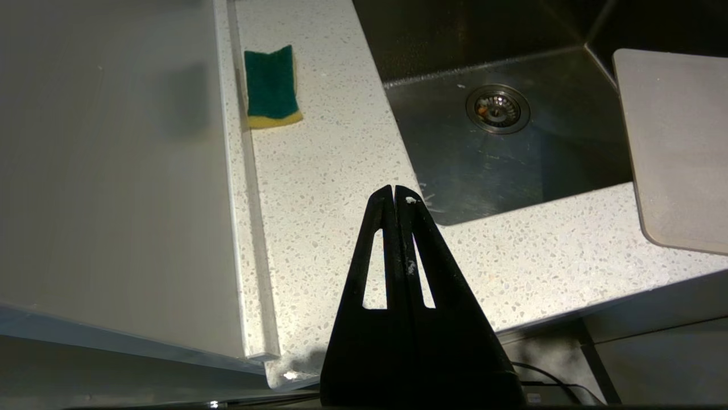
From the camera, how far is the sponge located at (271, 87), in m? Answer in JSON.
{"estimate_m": 0.399}
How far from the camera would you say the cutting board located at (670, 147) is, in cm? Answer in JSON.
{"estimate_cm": 39.7}
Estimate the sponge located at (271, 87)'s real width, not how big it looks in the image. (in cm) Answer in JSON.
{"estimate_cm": 5.2}
